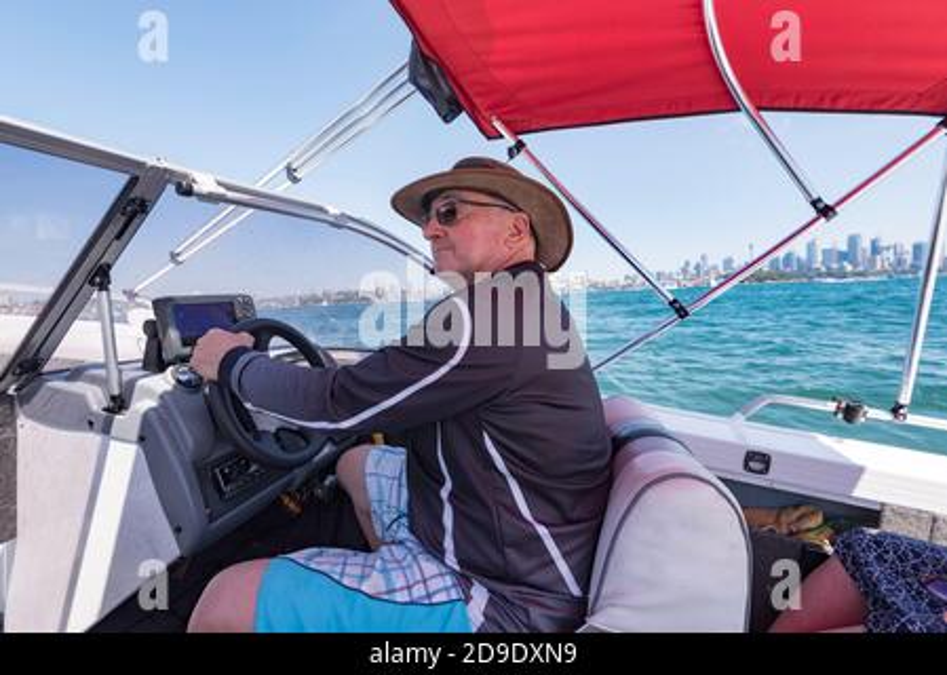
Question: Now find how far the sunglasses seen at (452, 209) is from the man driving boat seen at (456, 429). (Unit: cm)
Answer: approx. 42.2 centimeters

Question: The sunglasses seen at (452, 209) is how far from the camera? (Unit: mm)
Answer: approx. 1163 millimeters

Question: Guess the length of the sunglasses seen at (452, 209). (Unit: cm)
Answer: approx. 17.6 centimeters

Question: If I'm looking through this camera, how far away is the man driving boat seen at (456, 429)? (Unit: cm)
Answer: approx. 105.2 centimeters

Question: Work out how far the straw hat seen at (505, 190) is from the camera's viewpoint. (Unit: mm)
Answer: approx. 1146 millimeters

